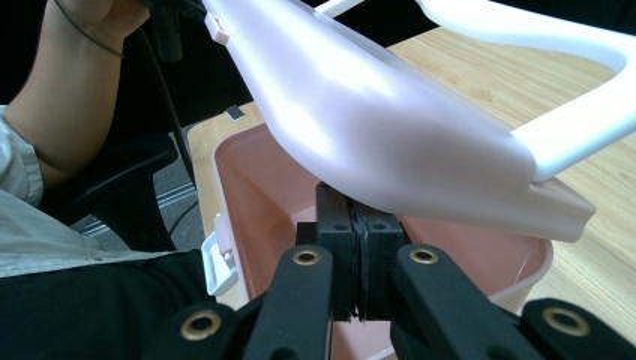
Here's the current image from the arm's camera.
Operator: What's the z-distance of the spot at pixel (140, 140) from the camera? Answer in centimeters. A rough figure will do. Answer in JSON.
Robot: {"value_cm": 49}
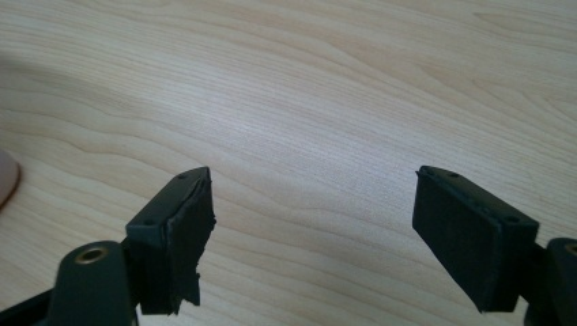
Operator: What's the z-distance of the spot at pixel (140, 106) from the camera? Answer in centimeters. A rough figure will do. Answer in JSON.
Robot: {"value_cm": 19}
